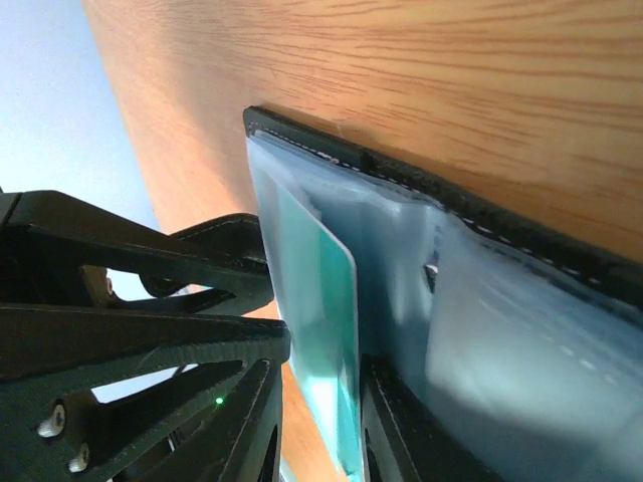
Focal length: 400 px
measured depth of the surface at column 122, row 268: 5 inches
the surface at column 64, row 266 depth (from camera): 5 inches
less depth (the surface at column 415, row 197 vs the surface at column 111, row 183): the surface at column 415, row 197
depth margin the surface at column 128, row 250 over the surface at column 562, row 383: 3 inches
